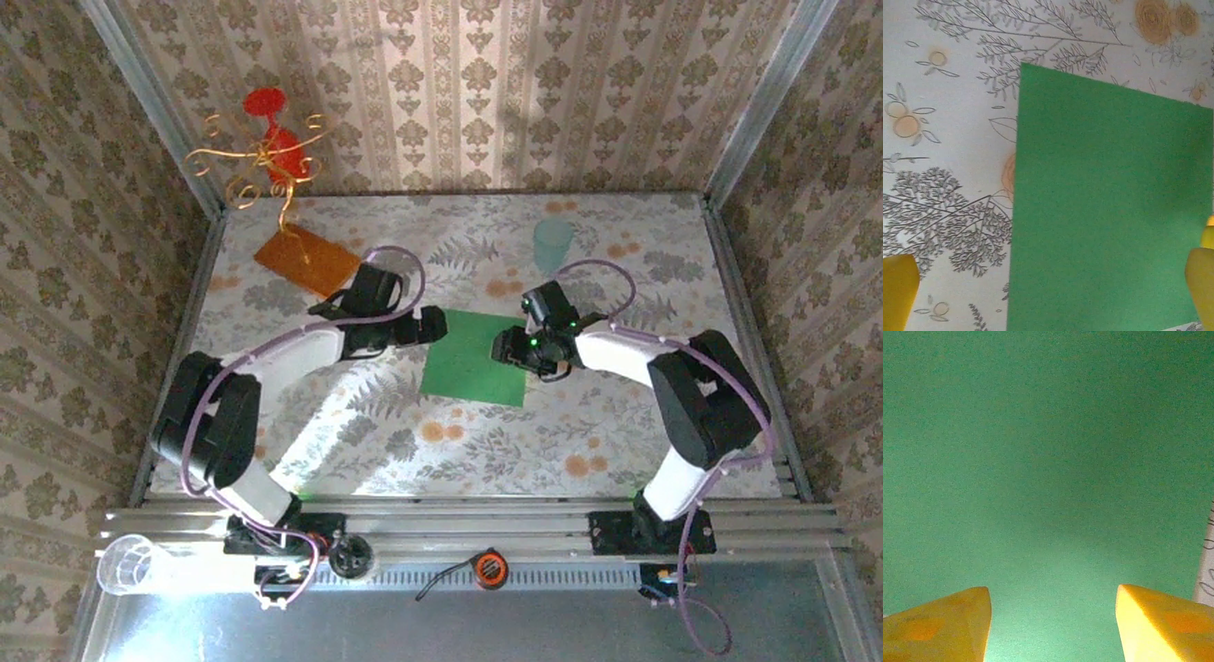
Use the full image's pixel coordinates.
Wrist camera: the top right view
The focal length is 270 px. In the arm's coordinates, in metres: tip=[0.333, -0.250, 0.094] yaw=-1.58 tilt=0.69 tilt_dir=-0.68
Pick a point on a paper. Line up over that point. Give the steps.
Paper: pixel (1112, 221)
Going straight down, the gripper lands at: (992, 231)
Gap right in the picture ≈ 0.091 m
Gap up in the picture ≈ 0.000 m
Picture right, in the arm's axes = (cos(yaw), sin(yaw)) = (cos(-1.58), sin(-1.58)) = (-0.009, -1.000)
Picture up, in the arm's axes = (-sin(yaw), cos(yaw)) = (1.000, -0.009)
Move = gap right × picture right + gap up × picture up = 0.091 × (-0.009, -1.000) + 0.000 × (1.000, -0.009) = (-0.001, -0.091) m
Target = tip + move = (0.333, -0.250) + (-0.001, -0.091) = (0.332, -0.341) m
Distance to move = √((-0.001)² + (-0.091)²) = 0.091 m
Lined up before moving (within 0.02 m)? 0.091 ≥ 0.02, so no
